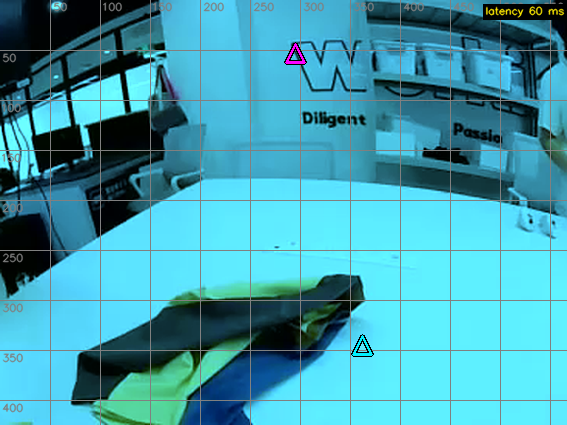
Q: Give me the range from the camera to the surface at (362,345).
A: 36 centimeters
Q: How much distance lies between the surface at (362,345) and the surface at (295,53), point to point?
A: 272 centimeters
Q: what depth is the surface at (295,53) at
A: 260 centimeters
